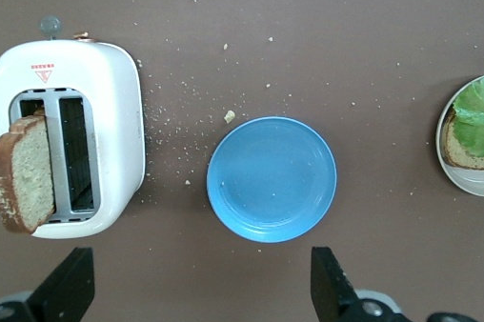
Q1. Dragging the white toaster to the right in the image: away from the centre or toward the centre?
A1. toward the centre

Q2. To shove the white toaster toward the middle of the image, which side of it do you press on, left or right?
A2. left

